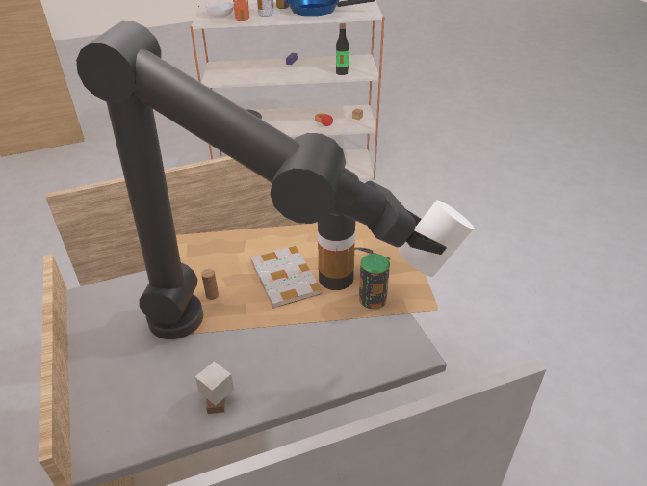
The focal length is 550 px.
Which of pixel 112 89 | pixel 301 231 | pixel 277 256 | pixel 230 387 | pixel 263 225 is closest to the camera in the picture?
pixel 112 89

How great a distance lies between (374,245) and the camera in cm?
148.6

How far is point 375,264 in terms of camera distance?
1241 mm

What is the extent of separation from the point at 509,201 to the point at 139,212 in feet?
7.215

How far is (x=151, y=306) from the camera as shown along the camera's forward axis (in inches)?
46.54

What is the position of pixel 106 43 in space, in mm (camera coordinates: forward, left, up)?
(818, 327, 300)

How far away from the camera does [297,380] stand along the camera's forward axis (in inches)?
45.19

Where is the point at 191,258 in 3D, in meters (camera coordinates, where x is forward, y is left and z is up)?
(1.450, 0.351, -0.042)

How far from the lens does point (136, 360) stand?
1.190 meters

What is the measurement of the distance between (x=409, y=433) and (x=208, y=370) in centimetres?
43.1

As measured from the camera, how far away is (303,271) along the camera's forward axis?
1.384 metres

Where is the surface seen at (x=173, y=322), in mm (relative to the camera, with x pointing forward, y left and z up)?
(1204, 330, -176)

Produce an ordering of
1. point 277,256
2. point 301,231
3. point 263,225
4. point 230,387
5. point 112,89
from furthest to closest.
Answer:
point 263,225 → point 301,231 → point 277,256 → point 230,387 → point 112,89

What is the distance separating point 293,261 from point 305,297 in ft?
0.399

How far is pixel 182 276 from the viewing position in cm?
119.1

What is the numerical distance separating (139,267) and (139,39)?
1009mm

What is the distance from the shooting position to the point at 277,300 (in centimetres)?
130.6

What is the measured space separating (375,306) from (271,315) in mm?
242

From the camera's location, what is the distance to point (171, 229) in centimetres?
109.7

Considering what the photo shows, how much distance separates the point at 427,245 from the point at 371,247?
1.835ft

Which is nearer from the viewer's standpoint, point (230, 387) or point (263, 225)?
point (230, 387)

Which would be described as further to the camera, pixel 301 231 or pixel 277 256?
pixel 301 231
